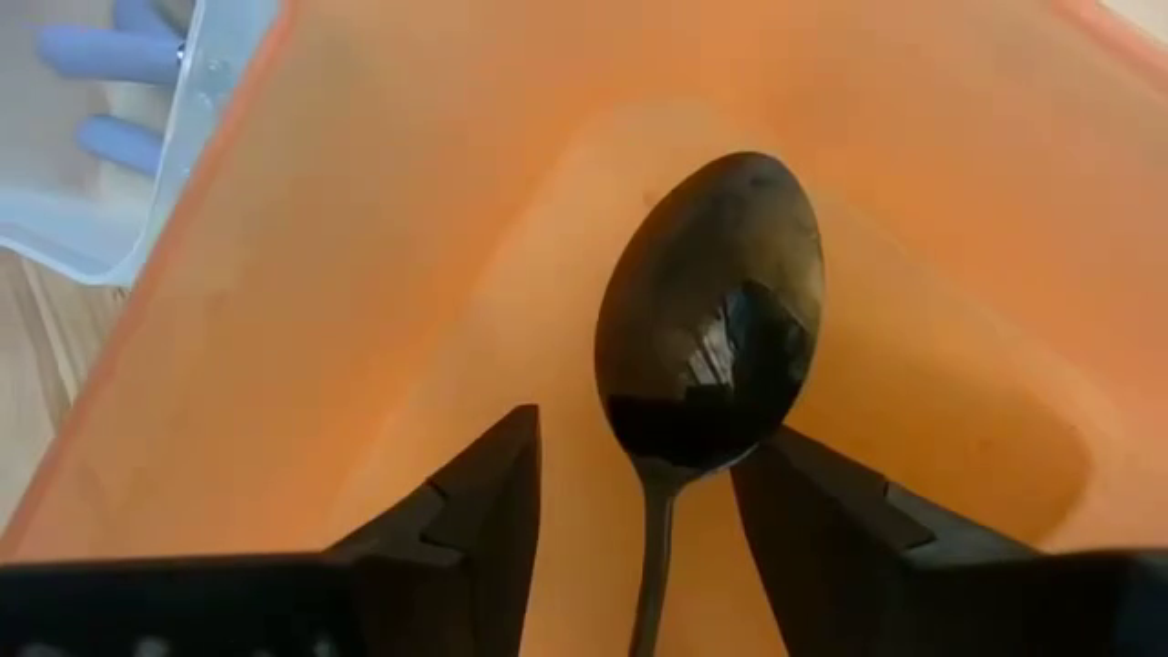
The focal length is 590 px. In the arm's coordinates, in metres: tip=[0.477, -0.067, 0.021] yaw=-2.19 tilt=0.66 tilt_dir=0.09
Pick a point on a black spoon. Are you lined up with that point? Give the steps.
Black spoon: pixel (710, 312)
Going straight down, the gripper lands at: (652, 428)
Error right in the image ≈ 0.017 m
Error up in the image ≈ 0.017 m
Image right, in the arm's axes = (cos(yaw), sin(yaw)) = (cos(-2.19), sin(-2.19)) = (-0.580, -0.814)
Image up, in the arm's axes = (-sin(yaw), cos(yaw)) = (0.814, -0.580)
Move = error right · image right + error up · image up = 0.017 · (-0.580, -0.814) + 0.017 · (0.814, -0.580) = (0.004, -0.024) m
Goal = tip + move = (0.477, -0.067) + (0.004, -0.024) = (0.481, -0.091) m
Length of the move = √(0.004² + (-0.024)²) = 0.024 m
Lined up (within 0.02 m)? 0.024 ≥ 0.02, so no
